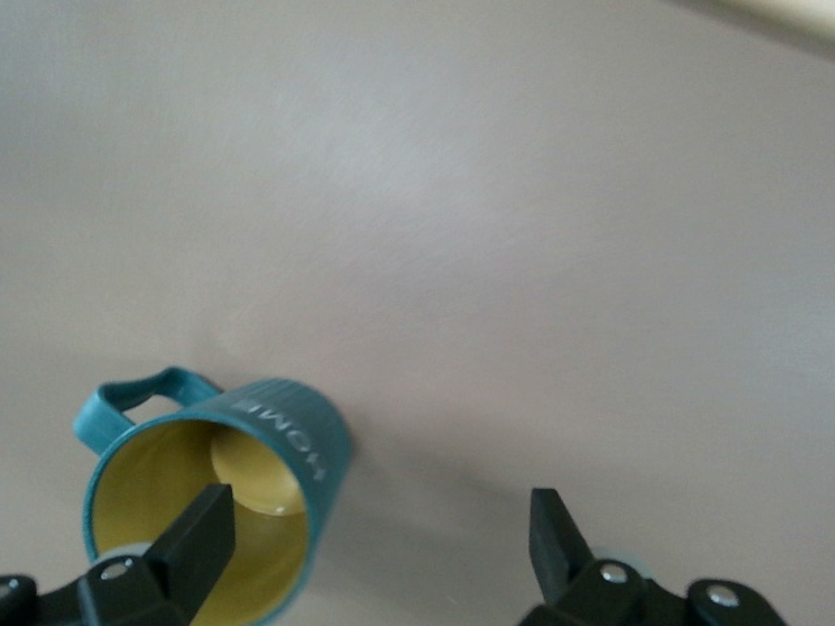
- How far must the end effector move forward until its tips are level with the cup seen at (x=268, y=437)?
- 2.9 centimeters
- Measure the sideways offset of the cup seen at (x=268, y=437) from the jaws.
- left 4.7 centimeters
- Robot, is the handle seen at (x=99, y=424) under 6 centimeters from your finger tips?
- no
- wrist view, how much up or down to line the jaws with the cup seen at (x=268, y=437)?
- up 1.0 centimeters
